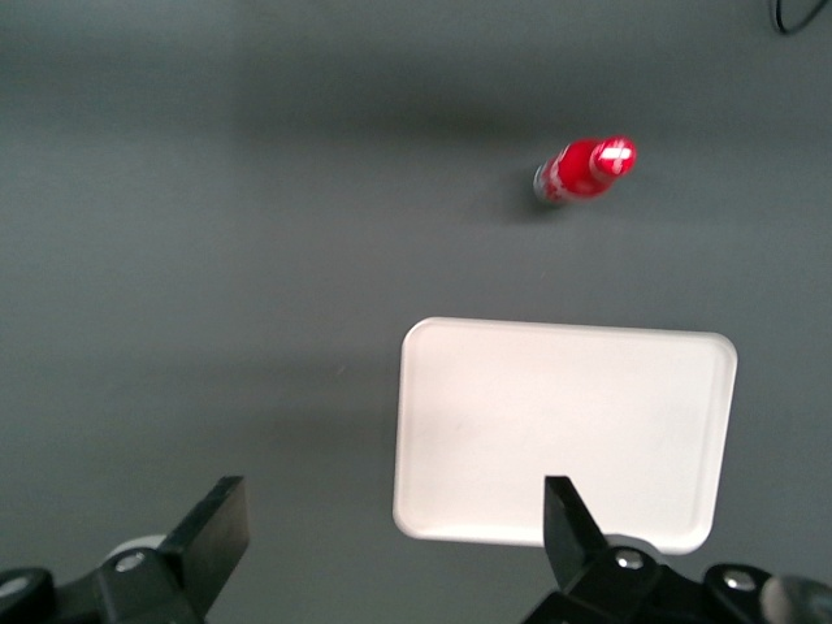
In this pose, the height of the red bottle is 184 mm.
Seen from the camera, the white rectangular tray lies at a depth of 582 mm.
